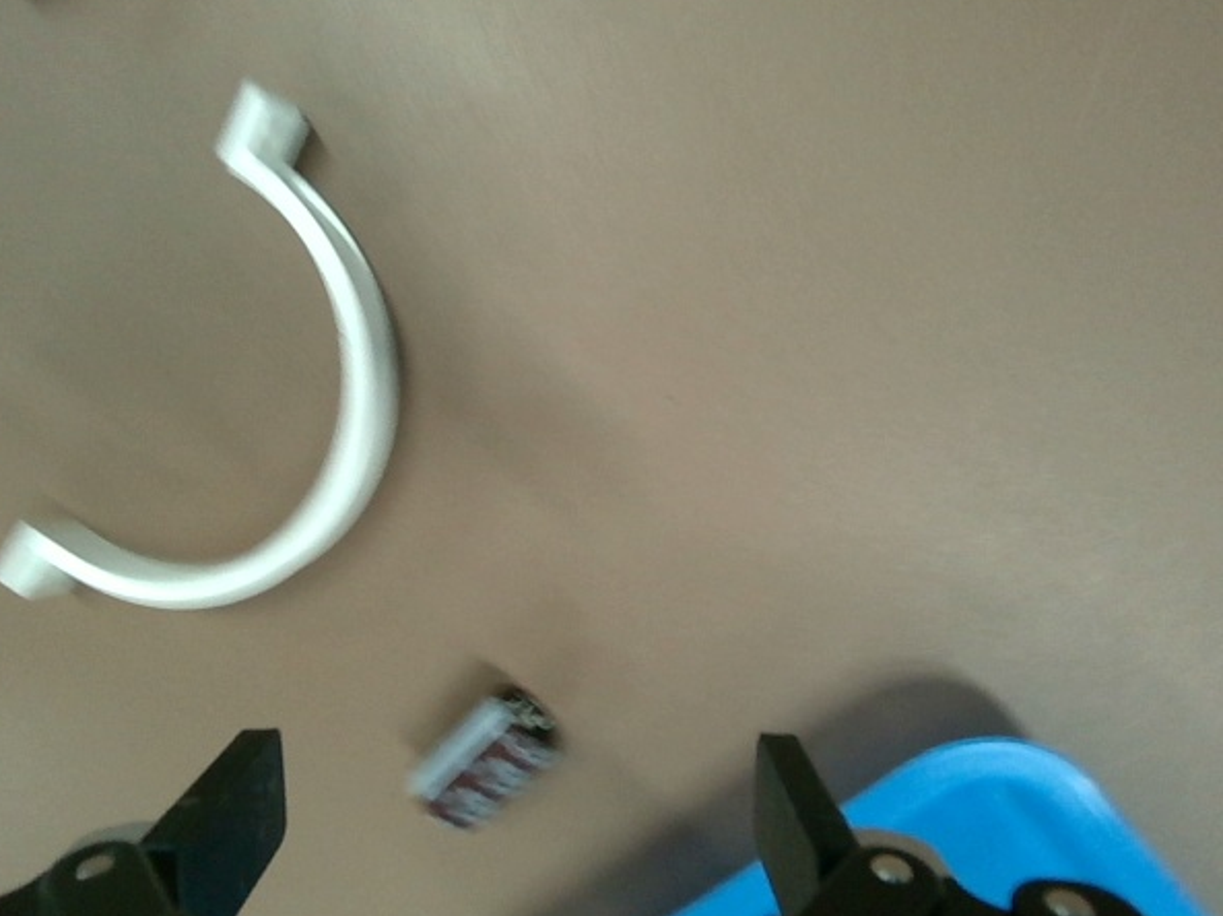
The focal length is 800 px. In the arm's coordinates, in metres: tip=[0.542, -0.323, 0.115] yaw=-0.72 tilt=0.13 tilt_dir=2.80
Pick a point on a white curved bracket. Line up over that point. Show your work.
White curved bracket: pixel (56, 555)
Spot straight below the gripper: (581, 601)
Error right in the image ≈ -0.186 m
Error up in the image ≈ 0.020 m
Image right, in the arm's axes = (cos(yaw), sin(yaw)) = (cos(-0.72), sin(-0.72)) = (0.752, -0.659)
Image up, in the arm's axes = (-sin(yaw), cos(yaw)) = (0.659, 0.752)
Move = error right × image right + error up × image up = -0.186 × (0.752, -0.659) + 0.020 × (0.659, 0.752) = (-0.127, 0.138) m
New position = tip + move = (0.542, -0.323) + (-0.127, 0.138) = (0.415, -0.185) m
Length of the move = √((-0.127)² + 0.138²) = 0.188 m
Lined up before the move (within 0.02 m)? 0.188 ≥ 0.02, so no
